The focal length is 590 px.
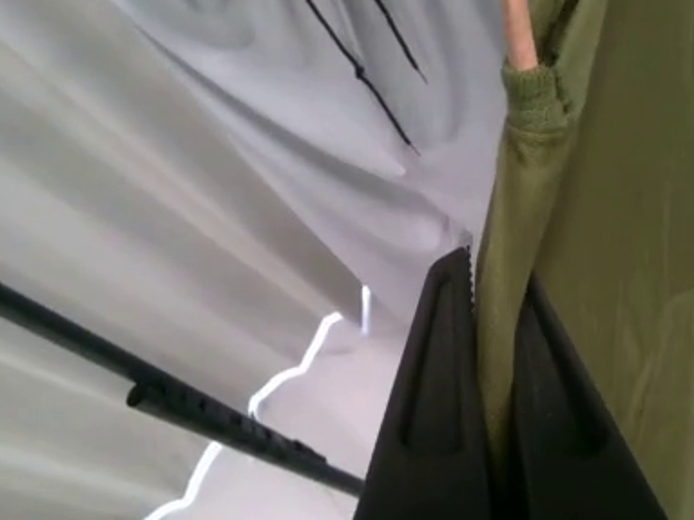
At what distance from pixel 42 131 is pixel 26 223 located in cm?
15.8

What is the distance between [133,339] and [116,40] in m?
0.565

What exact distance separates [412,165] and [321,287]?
81.1 cm

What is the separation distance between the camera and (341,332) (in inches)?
58.83

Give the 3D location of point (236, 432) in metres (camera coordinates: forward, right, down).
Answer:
(0.634, -0.114, 0.183)

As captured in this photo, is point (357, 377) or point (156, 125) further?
point (357, 377)

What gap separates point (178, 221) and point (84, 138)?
0.220 metres

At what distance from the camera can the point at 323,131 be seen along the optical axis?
2.041 ft

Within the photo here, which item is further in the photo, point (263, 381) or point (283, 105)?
point (263, 381)

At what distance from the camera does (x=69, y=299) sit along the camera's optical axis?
113.7 centimetres

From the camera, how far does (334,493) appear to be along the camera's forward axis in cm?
125.7

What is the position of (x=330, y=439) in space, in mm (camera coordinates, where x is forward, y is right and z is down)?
(1340, -33, 410)

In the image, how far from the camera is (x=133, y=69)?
1.026 metres

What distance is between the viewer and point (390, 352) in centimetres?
137.5

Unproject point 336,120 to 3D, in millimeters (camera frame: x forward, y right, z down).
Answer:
(604, -8, -139)

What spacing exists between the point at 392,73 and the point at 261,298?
2.888ft

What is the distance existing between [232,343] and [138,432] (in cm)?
27.1

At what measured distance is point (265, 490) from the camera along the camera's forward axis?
1368mm

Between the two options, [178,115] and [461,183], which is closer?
[461,183]

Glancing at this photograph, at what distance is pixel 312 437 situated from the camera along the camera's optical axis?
1.368 metres

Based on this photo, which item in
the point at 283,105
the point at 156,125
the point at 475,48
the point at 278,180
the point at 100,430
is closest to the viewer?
the point at 475,48

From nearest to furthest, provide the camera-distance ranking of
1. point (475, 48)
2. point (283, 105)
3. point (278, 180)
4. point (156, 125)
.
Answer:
1. point (475, 48)
2. point (283, 105)
3. point (278, 180)
4. point (156, 125)

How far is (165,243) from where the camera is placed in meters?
1.180
